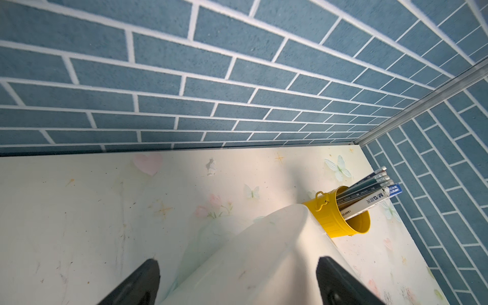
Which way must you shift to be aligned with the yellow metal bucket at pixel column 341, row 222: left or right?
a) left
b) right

b) right

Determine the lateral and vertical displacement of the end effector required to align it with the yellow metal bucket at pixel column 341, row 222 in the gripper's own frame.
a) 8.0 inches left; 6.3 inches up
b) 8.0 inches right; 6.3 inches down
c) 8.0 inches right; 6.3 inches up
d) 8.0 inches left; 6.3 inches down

b) 8.0 inches right; 6.3 inches down

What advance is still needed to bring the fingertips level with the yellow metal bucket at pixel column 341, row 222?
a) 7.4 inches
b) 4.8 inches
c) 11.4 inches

a) 7.4 inches

